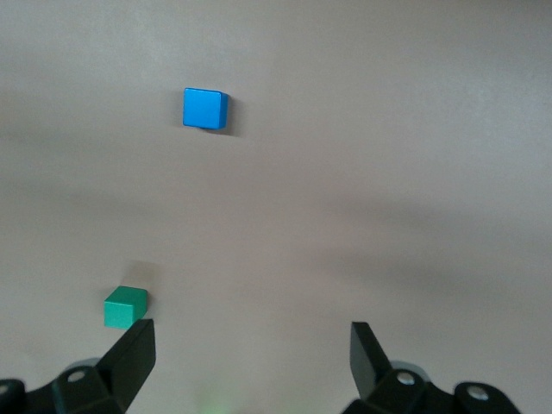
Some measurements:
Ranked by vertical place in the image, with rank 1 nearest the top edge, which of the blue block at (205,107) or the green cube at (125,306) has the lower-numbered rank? the blue block
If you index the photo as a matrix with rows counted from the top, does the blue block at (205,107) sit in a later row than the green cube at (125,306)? no
